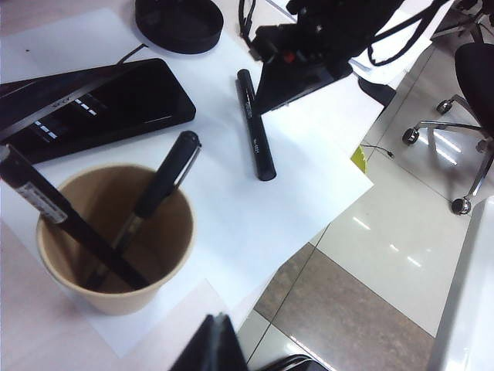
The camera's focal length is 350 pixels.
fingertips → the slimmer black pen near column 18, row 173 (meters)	0.11
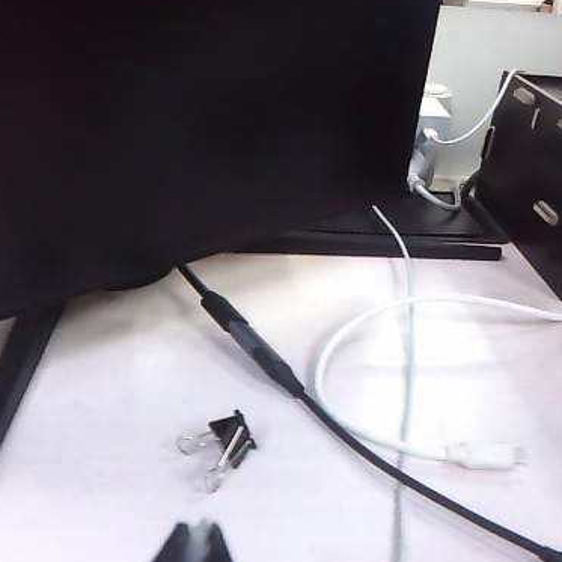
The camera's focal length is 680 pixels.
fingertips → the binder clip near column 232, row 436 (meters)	0.22
